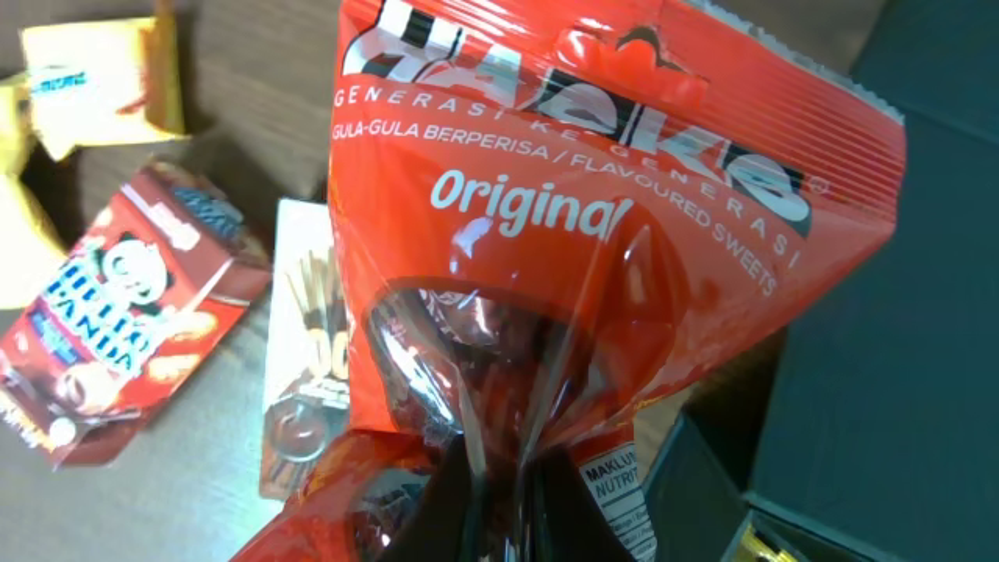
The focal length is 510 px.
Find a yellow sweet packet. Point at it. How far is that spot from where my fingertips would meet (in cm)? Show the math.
Where the fingertips would meet: at (498, 461), depth ~ 9.5 cm
Yellow sweet packet: at (102, 63), depth ~ 23.2 cm
Forward = object depth - fingertip depth = 23.2 - 9.5 = 13.7 cm
Right of the fingertips ~ -18.4 cm
Down from the fingertips ~ -13.5 cm
Total distance = sqrt(forward**2 + right**2 + down**2) = sqrt(13.7**2 + (-18.4)**2 + (-13.5)**2) = 26.6 cm
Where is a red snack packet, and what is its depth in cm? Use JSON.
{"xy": [158, 283], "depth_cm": 22.1}
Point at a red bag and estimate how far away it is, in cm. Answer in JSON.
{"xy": [615, 178], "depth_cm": 8.0}
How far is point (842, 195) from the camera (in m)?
0.087
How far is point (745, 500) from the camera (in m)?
0.168
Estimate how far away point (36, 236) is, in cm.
24.8
